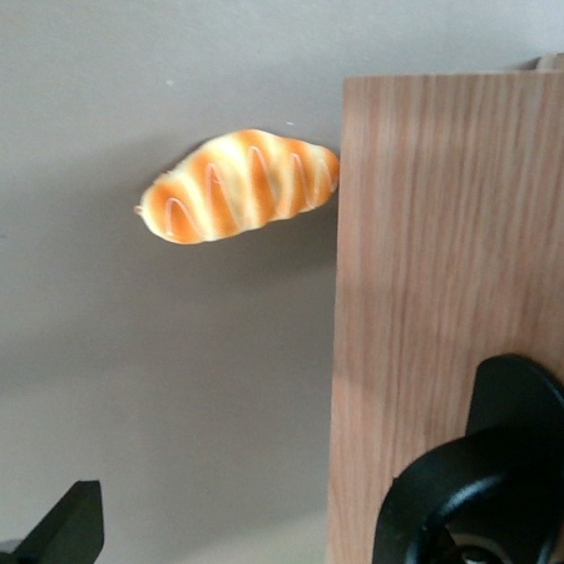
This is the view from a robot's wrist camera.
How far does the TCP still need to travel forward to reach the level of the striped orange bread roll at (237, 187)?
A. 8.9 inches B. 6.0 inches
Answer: B. 6.0 inches
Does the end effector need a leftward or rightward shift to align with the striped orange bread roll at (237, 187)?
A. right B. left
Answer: B. left
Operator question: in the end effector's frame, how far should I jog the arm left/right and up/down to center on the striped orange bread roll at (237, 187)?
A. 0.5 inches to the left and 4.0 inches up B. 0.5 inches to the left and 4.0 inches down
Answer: A. 0.5 inches to the left and 4.0 inches up
